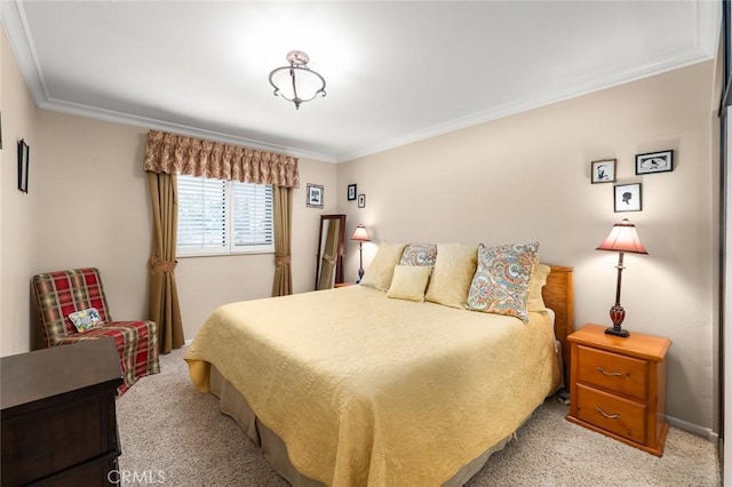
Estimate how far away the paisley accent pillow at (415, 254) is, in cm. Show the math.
Edge pixels: (401, 255), (436, 255)
Actual span ≈ 35.2 cm
Span in the image = 436 - 401 = 35 px
Focal length ≈ 320 px
Depth = focal length * actual span / span in the image = 320 * 35.2 / 35 = 321.8 cm
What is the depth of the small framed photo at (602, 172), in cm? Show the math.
Edge pixels: (590, 171), (616, 171)
Actual span ≈ 19.3 cm
Span in the image = 616 - 590 = 26 px
Depth = focal length * actual span / span in the image = 320 * 19.3 / 26 = 237.5 cm
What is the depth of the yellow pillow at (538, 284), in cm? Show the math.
Edge pixels: (541, 263), (535, 312)
Actual span ≈ 38.7 cm
Span in the image = sqrt((541 - 535)^2 + (312 - 263)^2) = 49 px
Depth = focal length * actual span / span in the image = 320 * 38.7 / 49 = 252.7 cm
